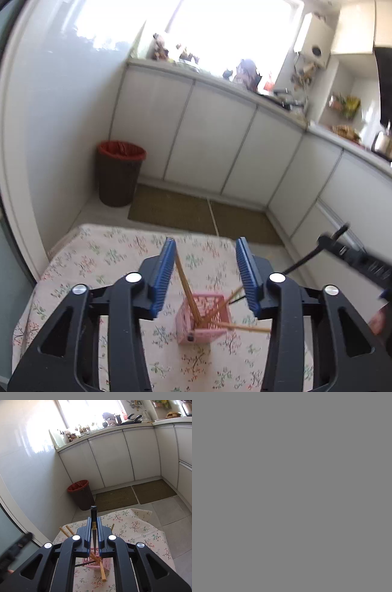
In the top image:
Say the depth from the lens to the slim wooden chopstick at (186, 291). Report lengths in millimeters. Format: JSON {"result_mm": 270}
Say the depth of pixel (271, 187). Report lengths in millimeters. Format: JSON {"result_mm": 1284}
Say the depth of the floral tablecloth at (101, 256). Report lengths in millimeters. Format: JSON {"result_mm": 384}
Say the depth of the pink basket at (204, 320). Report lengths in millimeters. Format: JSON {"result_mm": 268}
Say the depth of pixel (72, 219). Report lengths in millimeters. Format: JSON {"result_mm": 721}
